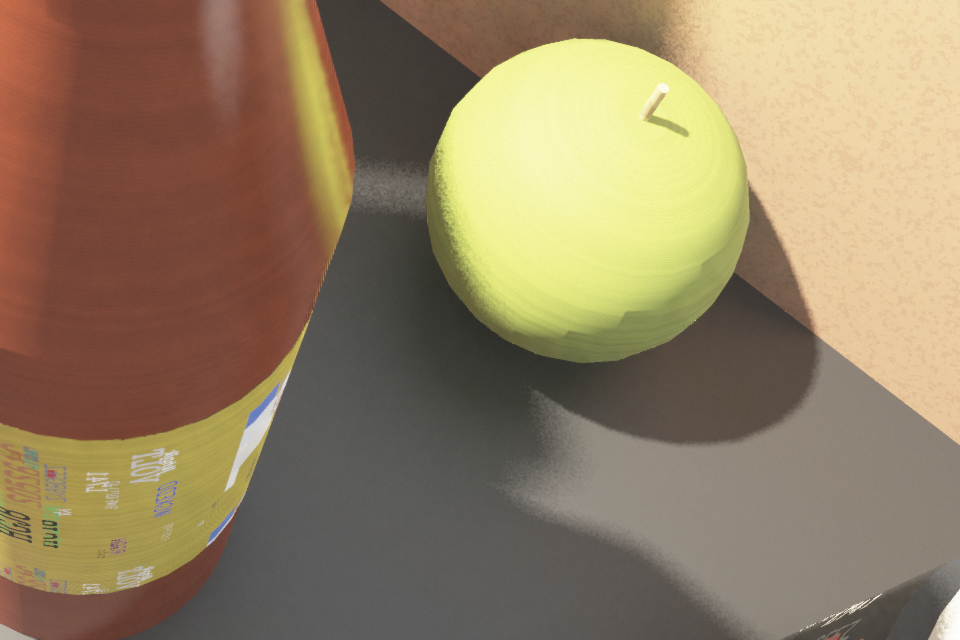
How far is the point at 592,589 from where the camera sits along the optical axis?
29.1 cm

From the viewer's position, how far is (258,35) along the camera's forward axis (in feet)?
0.389

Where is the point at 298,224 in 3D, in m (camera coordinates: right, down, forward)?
(-0.020, -0.011, 0.140)

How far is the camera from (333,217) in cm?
14.9

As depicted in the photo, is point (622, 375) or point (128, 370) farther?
point (622, 375)

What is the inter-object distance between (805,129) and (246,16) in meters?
0.207

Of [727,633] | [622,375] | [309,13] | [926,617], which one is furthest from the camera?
[622,375]

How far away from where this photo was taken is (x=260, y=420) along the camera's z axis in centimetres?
18.5

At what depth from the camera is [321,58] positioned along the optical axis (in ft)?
0.445

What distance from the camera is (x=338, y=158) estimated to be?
14.7cm

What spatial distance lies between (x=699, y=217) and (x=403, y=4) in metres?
0.124

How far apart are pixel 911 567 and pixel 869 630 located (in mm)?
97

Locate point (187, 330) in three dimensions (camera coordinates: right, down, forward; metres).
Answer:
(-0.032, 0.001, 0.137)

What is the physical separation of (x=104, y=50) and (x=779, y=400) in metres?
0.250

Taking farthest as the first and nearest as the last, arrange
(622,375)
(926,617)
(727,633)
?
(622,375) > (727,633) > (926,617)

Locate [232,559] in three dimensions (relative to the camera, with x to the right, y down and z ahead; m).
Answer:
(-0.053, 0.052, 0.270)

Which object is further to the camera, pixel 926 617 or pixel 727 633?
pixel 727 633

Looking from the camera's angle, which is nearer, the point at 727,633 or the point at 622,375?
the point at 727,633

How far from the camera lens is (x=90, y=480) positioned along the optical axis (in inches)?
6.64

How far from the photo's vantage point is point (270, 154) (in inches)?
5.08

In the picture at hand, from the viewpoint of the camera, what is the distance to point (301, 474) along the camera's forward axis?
28.3 cm

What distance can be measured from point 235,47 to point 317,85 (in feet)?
0.062

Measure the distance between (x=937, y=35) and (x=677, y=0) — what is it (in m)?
0.061
